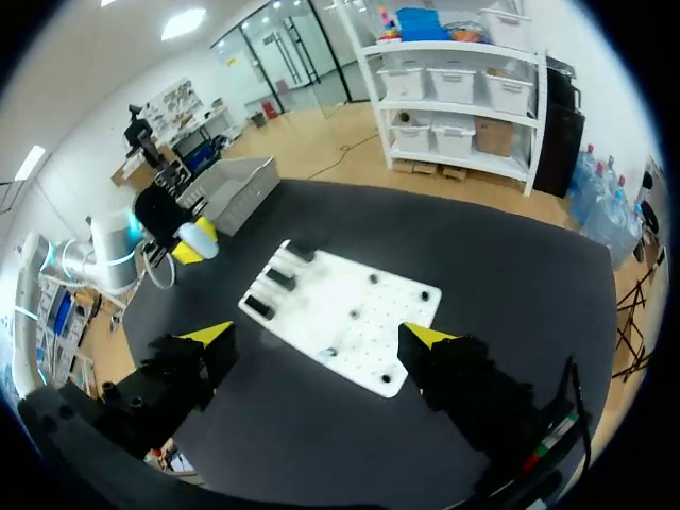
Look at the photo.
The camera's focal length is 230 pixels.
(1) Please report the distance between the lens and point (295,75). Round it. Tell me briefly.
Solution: Close to 300 cm.
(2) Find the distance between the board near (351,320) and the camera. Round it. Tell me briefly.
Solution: 30 cm.
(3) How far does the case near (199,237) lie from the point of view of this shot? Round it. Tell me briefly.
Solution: 23 cm or so.
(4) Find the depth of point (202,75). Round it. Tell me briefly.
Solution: 277 cm or so.
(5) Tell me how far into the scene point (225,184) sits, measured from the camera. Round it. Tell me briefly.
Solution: Close to 75 cm.
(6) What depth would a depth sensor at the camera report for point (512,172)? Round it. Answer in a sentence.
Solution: It's roughly 106 cm from the lens.
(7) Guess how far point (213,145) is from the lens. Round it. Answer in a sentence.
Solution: The camera is 309 cm from point (213,145).
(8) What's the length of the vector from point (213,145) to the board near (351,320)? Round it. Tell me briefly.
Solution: Around 383 cm, point to point.
